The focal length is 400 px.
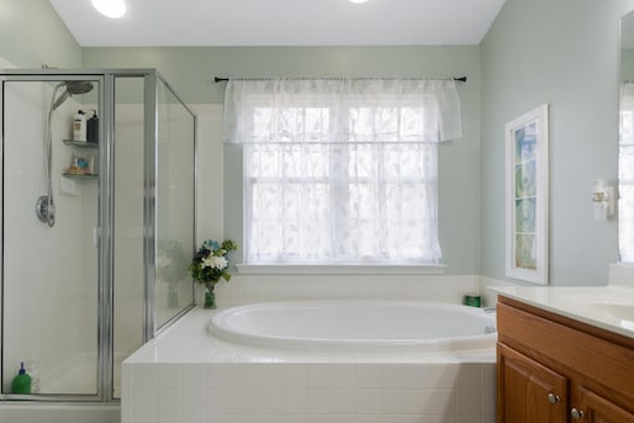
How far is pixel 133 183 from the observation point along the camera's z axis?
2.19 meters

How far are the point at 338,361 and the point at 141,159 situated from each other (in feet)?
4.97

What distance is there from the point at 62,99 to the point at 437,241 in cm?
261

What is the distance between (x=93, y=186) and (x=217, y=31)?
4.66 ft

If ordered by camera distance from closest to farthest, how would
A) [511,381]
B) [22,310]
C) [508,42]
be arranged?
1. [511,381]
2. [22,310]
3. [508,42]

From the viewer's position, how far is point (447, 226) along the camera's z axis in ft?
9.87

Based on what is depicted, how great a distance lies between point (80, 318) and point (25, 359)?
1.23ft

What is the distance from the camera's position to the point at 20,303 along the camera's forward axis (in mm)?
2148

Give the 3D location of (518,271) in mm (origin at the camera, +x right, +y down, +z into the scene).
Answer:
(1235, 372, 2488)

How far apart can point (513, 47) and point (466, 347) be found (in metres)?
1.88

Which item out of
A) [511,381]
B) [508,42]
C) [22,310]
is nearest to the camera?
[511,381]

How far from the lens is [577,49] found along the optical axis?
1.98 meters

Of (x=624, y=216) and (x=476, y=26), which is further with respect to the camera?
(x=476, y=26)

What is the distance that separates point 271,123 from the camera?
9.47 ft

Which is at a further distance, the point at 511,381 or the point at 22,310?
the point at 22,310

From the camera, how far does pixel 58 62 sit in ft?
8.58

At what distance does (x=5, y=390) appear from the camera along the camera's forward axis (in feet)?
6.70

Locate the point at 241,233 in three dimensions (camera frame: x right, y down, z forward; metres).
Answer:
(-0.57, 0.17, 2.92)

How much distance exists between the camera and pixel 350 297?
2.92m

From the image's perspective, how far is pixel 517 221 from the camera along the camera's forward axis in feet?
8.30

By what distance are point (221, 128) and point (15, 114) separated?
1.25 m

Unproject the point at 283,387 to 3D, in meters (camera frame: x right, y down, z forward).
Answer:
(-0.15, 0.75, 1.67)
